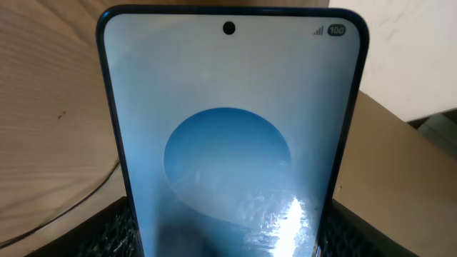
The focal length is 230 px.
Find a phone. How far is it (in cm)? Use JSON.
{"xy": [232, 78], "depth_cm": 6.9}
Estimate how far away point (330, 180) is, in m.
0.080
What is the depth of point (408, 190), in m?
0.713
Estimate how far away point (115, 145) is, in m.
0.328
